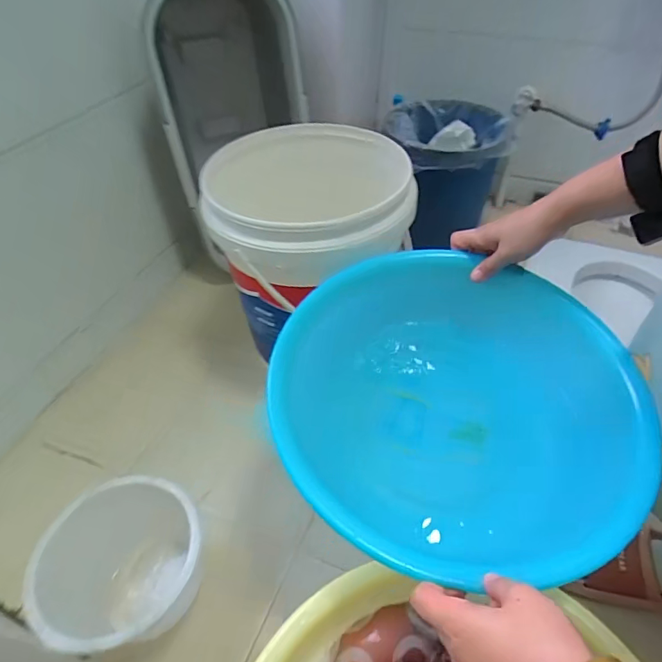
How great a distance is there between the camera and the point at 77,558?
1.859ft

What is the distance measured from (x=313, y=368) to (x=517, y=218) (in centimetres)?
27.9

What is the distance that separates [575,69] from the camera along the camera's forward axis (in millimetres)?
1036

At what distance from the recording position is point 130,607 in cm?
60.2

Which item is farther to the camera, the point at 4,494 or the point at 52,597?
the point at 4,494

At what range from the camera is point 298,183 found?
2.829ft

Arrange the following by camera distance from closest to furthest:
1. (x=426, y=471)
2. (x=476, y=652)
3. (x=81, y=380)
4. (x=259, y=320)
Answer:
(x=476, y=652) → (x=426, y=471) → (x=259, y=320) → (x=81, y=380)

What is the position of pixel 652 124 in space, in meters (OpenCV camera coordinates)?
(0.694, -0.445, 0.961)

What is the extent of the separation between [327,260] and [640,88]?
3.449 feet

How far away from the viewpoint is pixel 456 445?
1.712 ft

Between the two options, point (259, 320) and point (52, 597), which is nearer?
point (52, 597)

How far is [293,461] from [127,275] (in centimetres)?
65.6

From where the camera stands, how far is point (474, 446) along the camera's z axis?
51.9cm

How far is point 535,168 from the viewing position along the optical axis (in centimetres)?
116.4

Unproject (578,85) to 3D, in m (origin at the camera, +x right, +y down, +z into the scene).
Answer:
(0.584, -0.579, 1.063)

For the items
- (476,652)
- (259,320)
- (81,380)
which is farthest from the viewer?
(81,380)

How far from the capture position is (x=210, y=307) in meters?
0.981

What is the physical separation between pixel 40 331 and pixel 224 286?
0.352m

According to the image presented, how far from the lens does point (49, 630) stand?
18.38 inches

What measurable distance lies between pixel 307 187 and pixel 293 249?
34.9cm

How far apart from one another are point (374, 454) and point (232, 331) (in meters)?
0.527

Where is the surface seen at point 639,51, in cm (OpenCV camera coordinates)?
(72.6, -65.5, 105.3)
